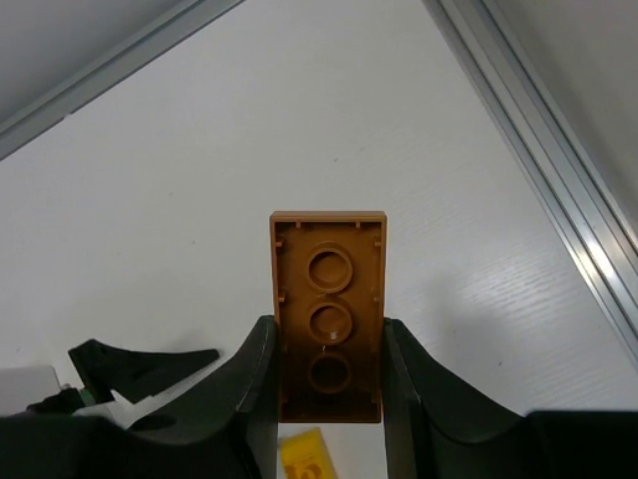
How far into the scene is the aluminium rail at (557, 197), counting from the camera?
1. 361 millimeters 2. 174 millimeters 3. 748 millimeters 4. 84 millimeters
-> 1
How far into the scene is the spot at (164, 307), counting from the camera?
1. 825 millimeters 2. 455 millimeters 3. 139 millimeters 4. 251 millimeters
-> 2
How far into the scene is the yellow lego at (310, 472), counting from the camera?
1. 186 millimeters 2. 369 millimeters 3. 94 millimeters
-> 2
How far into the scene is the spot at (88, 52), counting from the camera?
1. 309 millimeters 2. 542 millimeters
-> 2
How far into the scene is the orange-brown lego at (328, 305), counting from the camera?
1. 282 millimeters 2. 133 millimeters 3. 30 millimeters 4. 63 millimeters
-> 2
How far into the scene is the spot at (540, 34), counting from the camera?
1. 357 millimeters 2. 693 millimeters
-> 1
